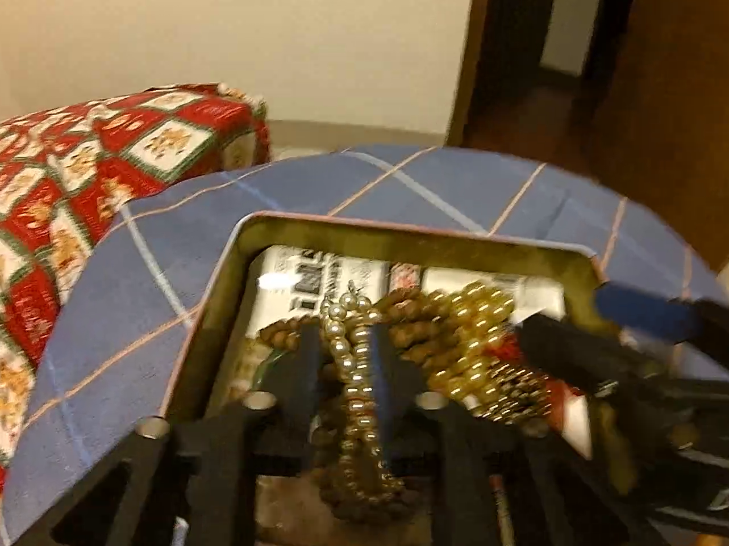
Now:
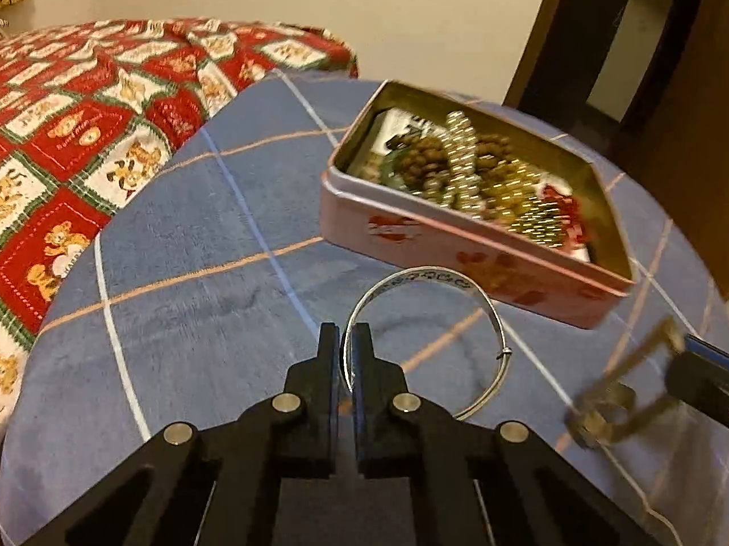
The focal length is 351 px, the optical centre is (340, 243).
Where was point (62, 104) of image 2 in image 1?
out of view
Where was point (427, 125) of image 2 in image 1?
[326, 260]
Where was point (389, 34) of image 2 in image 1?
[316, 50]
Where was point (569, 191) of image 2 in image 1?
[558, 297]
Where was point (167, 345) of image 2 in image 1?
out of view
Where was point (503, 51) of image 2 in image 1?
[442, 39]
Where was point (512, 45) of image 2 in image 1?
[450, 30]
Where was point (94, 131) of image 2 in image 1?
out of view
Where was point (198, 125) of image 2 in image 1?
[54, 321]
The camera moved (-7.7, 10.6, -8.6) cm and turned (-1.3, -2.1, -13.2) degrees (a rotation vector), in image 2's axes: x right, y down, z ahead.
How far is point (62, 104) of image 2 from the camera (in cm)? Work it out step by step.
Match in image 1: out of view, so can't triangulate
Depth by eye ≈ 25.6 cm
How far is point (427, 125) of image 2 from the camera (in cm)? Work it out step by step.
Match in image 1: (326, 260)
Lens distortion: too large to triangulate
Depth by eye ≈ 28.5 cm
